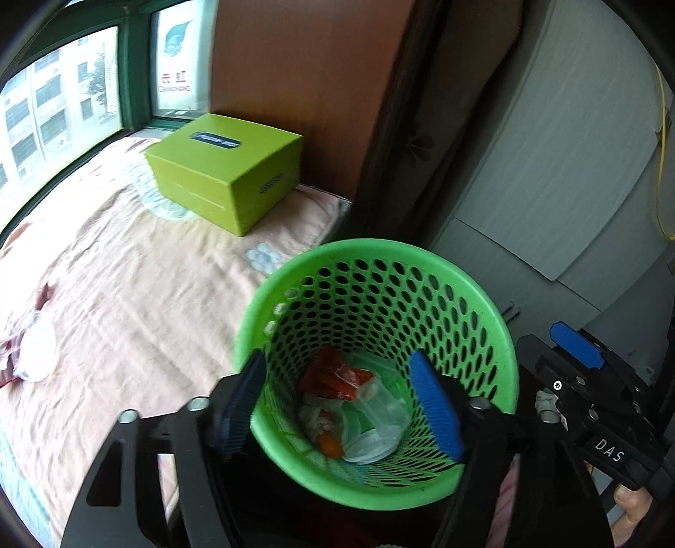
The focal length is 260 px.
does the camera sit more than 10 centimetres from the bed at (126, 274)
Yes.
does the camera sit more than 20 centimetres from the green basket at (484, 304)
Yes.
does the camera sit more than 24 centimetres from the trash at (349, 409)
Yes.
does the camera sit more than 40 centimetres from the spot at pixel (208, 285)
No.
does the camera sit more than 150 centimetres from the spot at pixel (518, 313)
No.
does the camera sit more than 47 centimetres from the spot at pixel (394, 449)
No.
